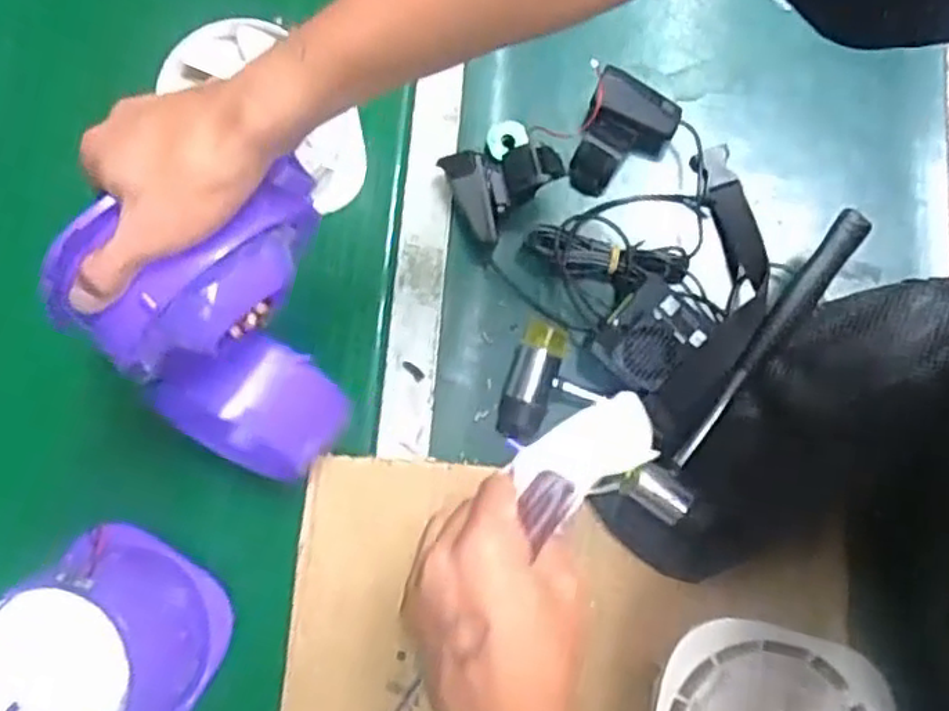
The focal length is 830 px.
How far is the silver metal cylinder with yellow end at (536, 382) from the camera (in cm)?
61.9
